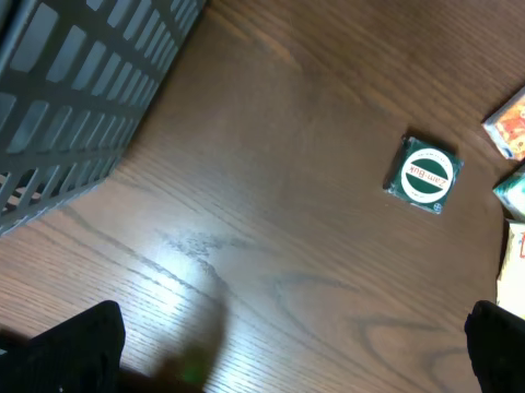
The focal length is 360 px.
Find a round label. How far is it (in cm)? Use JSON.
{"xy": [427, 169], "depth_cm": 36.2}
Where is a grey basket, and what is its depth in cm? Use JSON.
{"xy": [86, 52], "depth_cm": 17.5}
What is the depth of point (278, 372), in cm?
40.4
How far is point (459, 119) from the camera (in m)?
0.386
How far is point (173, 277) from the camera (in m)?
0.380
